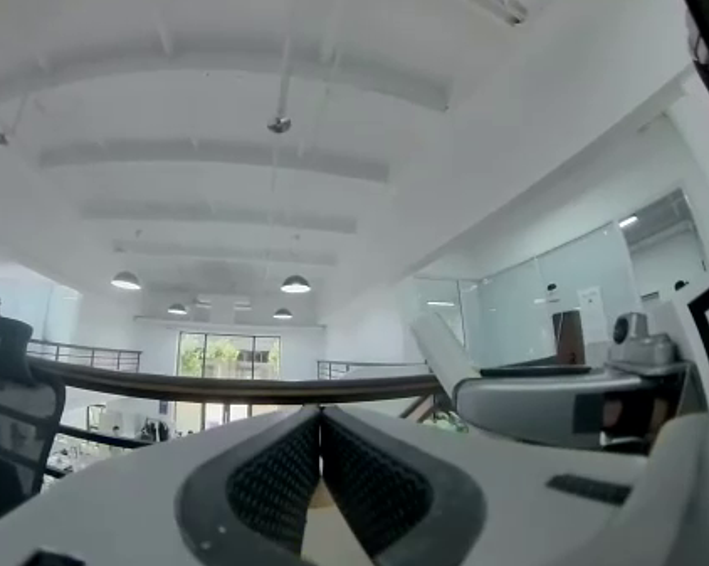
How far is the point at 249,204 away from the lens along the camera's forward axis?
164.71 inches

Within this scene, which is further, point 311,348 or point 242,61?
point 311,348

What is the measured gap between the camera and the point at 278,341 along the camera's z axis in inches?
253.62

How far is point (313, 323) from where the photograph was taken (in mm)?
6908

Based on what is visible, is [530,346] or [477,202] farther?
[530,346]

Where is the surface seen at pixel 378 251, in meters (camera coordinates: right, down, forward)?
(0.420, -0.543, 4.337)

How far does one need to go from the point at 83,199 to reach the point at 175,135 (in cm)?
260.4

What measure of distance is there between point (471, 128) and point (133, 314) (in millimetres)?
7853

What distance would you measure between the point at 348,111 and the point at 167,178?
2950 mm

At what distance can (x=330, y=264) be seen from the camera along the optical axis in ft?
20.291

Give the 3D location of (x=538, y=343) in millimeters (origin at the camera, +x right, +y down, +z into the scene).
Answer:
(2775, 884, 3437)

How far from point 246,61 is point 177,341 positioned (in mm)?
6316

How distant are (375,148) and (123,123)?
3.402 m

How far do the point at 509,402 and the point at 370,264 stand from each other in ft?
15.070

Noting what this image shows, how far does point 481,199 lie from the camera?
7.293 ft

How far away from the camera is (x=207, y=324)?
19.152 feet

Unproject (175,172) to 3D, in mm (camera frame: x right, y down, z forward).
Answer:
(-2677, -1736, 3101)

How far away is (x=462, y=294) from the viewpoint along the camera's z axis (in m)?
4.630

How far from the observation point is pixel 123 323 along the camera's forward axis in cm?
480.0

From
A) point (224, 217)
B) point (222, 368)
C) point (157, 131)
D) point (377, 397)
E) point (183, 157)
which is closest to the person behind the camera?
point (377, 397)

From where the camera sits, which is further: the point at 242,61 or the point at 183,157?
the point at 183,157

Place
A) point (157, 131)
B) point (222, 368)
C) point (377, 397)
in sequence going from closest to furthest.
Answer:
point (377, 397)
point (157, 131)
point (222, 368)

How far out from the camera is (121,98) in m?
1.761
